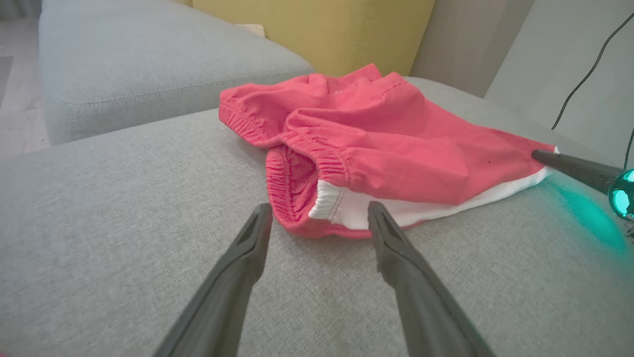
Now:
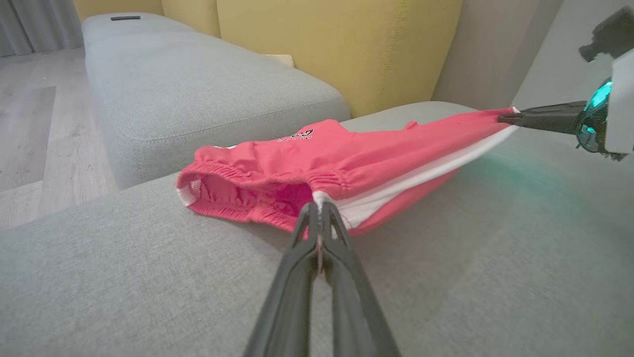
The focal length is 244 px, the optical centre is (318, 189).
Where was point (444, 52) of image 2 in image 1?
[421, 25]
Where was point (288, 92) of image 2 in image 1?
[251, 59]
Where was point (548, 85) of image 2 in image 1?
[525, 67]
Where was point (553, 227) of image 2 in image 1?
[509, 198]
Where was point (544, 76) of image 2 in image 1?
[522, 57]
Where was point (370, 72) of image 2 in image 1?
[342, 43]
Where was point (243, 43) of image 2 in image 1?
[214, 12]
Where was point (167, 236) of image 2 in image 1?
[55, 196]
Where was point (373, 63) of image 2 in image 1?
[344, 33]
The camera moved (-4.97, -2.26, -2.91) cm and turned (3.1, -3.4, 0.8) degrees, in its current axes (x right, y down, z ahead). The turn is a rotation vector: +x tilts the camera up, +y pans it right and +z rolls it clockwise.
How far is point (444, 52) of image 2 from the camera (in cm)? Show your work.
Same point in image 1: (421, 25)
Lens distortion: small
Corrected for the turn = (421, 25) rotated by (-3.1, 3.4, -0.8) degrees = (432, 38)
Disparity in y = 38 - 52 = -14 px
Pixels from centre = 38 - 189 = -151 px
Depth = (focal length · move down - pixels from centre · move ahead) / disparity = (244 · (-2.26) - (-151) · (-2.91)) / (-14) = (-551.44 - 439.41) / (-14) = -990.85 / (-14) = 70.8 cm
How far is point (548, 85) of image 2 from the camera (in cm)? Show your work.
Same point in image 1: (525, 67)
Lens distortion: too large to triangulate
Depth ≈ 78.7 cm
